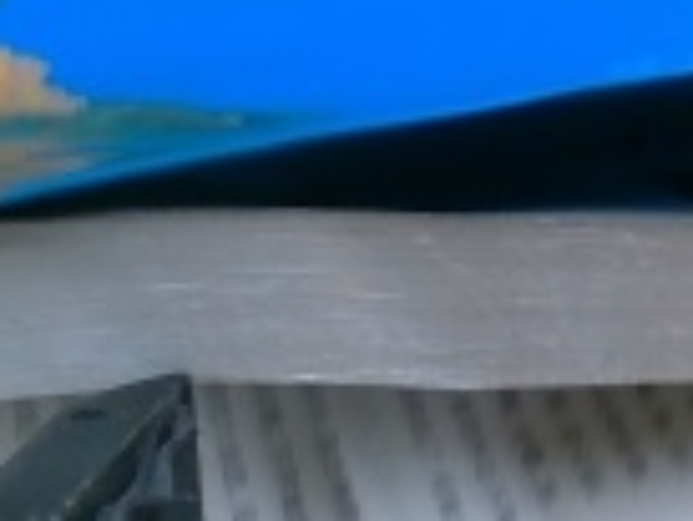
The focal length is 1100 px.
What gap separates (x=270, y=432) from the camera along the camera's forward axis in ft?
0.53

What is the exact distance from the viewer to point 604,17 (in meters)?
0.18

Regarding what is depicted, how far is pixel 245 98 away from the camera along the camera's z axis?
6.83 inches

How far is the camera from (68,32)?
0.19 m

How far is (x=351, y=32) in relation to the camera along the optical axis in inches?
7.14

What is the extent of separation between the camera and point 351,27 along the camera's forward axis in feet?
0.60

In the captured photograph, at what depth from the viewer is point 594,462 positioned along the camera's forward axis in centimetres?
15.6

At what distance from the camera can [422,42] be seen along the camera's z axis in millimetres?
178

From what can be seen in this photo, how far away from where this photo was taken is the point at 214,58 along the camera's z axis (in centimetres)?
17.9
